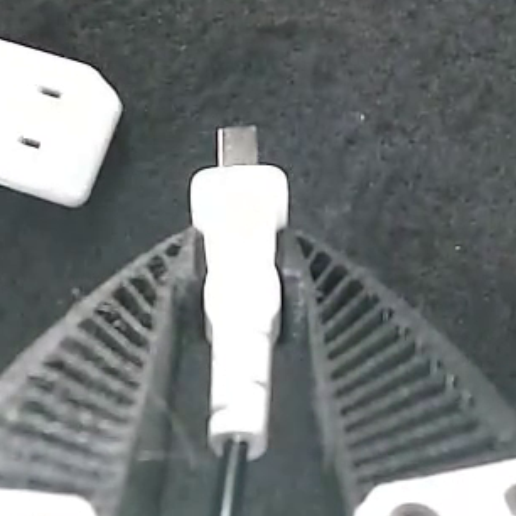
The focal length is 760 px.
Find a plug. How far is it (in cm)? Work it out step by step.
Position in the image: (241, 275)
Edge pixels: (239, 127), (239, 447)
Apparent size = 447 − 127 = 320 px
Real size ≈ 5.3 cm
Depth = focal length × real size / apparent size = 760 × 5.3 / 320 = 12.6 cm
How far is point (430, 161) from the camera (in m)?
0.19
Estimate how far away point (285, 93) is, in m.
0.19
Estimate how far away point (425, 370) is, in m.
0.10
